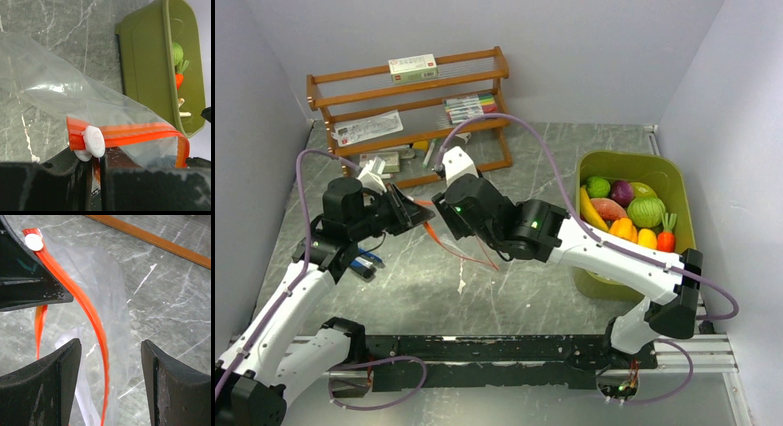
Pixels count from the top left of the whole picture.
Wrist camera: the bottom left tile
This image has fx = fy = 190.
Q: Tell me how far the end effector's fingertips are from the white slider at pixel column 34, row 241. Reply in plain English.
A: The gap is 0.109 meters.
